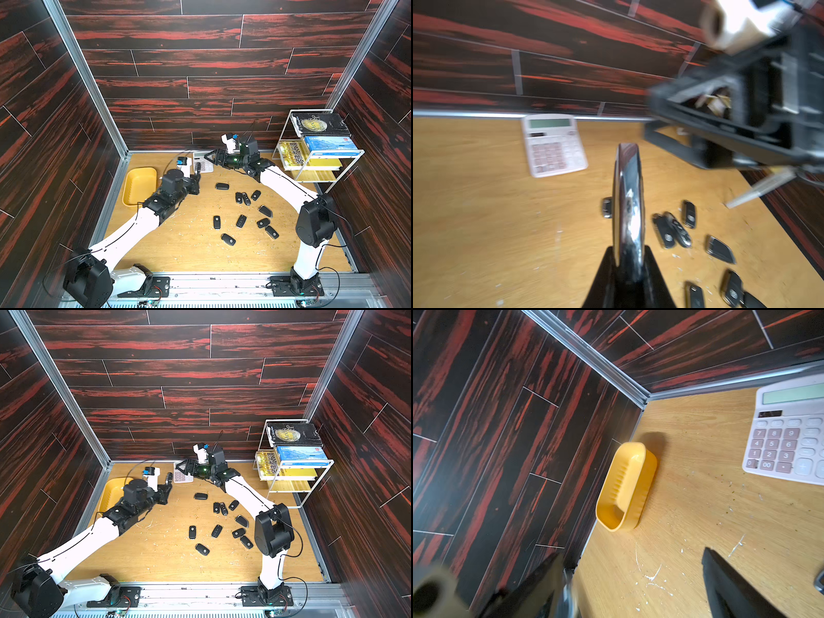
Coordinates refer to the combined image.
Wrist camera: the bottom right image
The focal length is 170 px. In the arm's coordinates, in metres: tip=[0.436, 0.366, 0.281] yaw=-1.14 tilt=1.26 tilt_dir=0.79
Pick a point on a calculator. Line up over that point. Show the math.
Calculator: at (802, 427)
Going straight down, the gripper lands at: (772, 585)
Error right in the picture: about 0.123 m
Error up in the picture: about 0.181 m
Picture right, in the arm's axes = (cos(yaw), sin(yaw)) = (cos(-1.14), sin(-1.14)) = (0.418, -0.909)
Picture up, in the arm's axes = (-sin(yaw), cos(yaw)) = (0.909, 0.418)
Move = error right * picture right + error up * picture up = 0.123 * (0.418, -0.909) + 0.181 * (0.909, 0.418) = (0.216, -0.036) m
Goal = tip + move = (0.436, 0.366) + (0.216, -0.036) = (0.652, 0.330) m
Distance to move = sqrt(0.216^2 + (-0.036)^2) = 0.219 m
Lined up already (within 0.02 m)? 0.219 >= 0.02, so no
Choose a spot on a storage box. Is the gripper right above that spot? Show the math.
Storage box: at (608, 520)
Going straight down, the gripper lands at: (772, 585)
Error right in the picture: about -0.342 m
Error up in the picture: about 0.161 m
Picture right, in the arm's axes = (cos(yaw), sin(yaw)) = (cos(-1.14), sin(-1.14)) = (0.418, -0.909)
Picture up, in the arm's axes = (-sin(yaw), cos(yaw)) = (0.909, 0.418)
Move = error right * picture right + error up * picture up = -0.342 * (0.418, -0.909) + 0.161 * (0.909, 0.418) = (0.003, 0.378) m
Goal = tip + move = (0.436, 0.366) + (0.003, 0.378) = (0.439, 0.744) m
Distance to move = sqrt(0.003^2 + 0.378^2) = 0.378 m
Lined up (within 0.02 m)? 0.378 >= 0.02, so no
